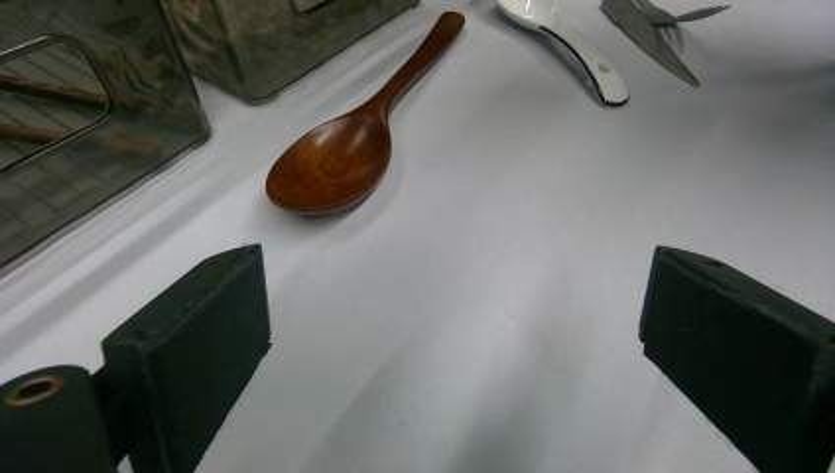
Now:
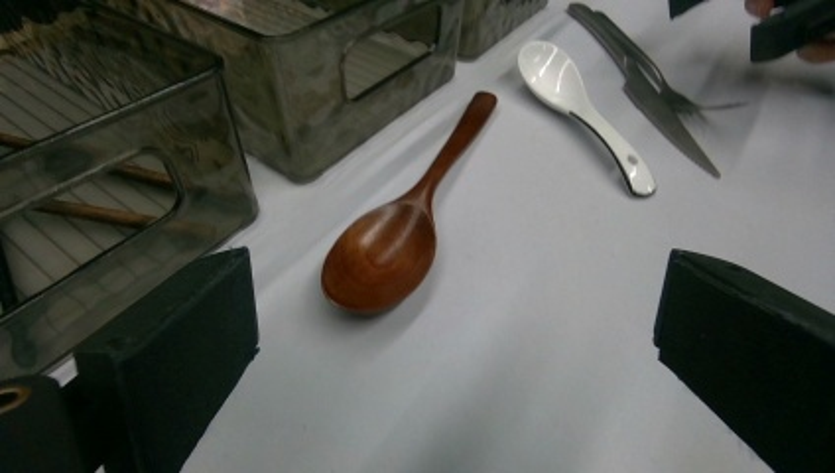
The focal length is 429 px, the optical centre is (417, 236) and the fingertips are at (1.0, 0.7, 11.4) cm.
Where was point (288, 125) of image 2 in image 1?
[234, 36]
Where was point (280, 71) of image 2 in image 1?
out of view
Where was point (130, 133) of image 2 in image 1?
[37, 19]
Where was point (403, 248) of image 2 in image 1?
[357, 157]
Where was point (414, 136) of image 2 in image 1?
[377, 58]
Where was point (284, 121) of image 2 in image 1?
[228, 30]
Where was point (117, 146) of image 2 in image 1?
[23, 31]
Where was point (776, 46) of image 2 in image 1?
out of view
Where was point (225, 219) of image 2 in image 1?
[172, 138]
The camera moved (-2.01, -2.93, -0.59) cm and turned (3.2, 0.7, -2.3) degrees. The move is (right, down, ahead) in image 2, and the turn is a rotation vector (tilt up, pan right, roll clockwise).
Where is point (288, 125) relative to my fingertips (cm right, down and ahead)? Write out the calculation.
Match in image 1: (234, 36)
Lens distortion: small
Without the rotation = (234, 36) rotated by (-3.2, -0.7, 2.3) degrees = (240, 56)
Parallax in y = 56 - 125 = -69 px
Pixels from centre = 56 - 236 = -180 px
Depth = (focal length * move down - pixels from centre * move ahead) / parallax = (429 * (-2.93) - (-180) * (-0.59)) / (-69) = (-1256.97 - 106.2) / (-69) = -1363.17 / (-69) = 19.8 cm
Right of the camera = (x - centre x) * depth / focal length = (288 - 417) * 19.8 / 429 = -6.0 cm
Down from the camera = (y - centre y) * depth / focal length = (125 - 236) * 19.8 / 429 = -5.1 cm
Offset = (right, down, depth) - fingertips = (-6.0, -5.1, 19.8) - (1.0, 0.7, 11.4) = (-7.0, -5.8, 8.4) cm
Between the fingers? no
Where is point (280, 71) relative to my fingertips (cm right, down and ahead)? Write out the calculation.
Match in image 1: out of view, so can't triangulate
Depth by eye: about 17.3 cm
Right of the camera = (x - centre x) * depth / focal length = (280 - 417) * 17.3 / 429 = -5.5 cm
Down from the camera = (y - centre y) * depth / focal length = (71 - 236) * 17.3 / 429 = -6.7 cm
Offset = (right, down, depth) - fingertips = (-5.5, -6.7, 17.3) - (1.0, 0.7, 11.4) = (-6.5, -7.4, 5.9) cm
Between the fingers? no
